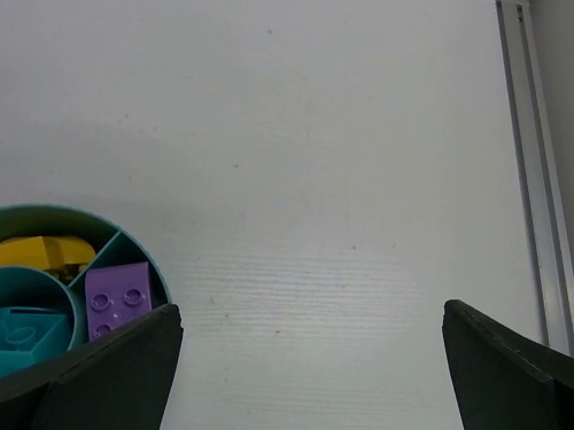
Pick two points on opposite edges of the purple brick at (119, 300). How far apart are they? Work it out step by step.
Real size: about 3.1 cm
Edge pixels: (87, 304), (150, 298)
Size in the image = sqrt((150 - 87)^2 + (304 - 298)^2) = 63 px
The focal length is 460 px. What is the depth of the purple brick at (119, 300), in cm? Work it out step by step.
Depth = focal length * real size / size in the image = 460 * 3.1 / 63 = 22.6 cm
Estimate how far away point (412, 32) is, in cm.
48.9
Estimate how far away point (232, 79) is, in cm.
41.8
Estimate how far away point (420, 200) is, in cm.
42.7
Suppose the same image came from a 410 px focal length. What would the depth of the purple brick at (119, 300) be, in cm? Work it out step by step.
Depth = focal length * real size / size in the image = 410 * 3.1 / 63 = 20.2 cm
